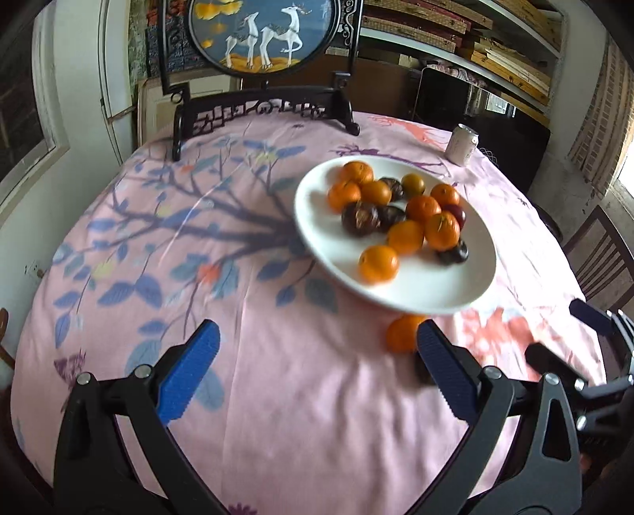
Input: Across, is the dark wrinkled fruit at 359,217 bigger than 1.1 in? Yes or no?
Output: yes
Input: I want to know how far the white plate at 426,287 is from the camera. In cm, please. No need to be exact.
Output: About 23 cm.
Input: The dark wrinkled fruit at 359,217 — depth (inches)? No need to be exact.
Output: The dark wrinkled fruit at 359,217 sits about 10 in away.
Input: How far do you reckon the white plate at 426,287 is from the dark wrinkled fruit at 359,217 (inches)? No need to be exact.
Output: Around 4 in.
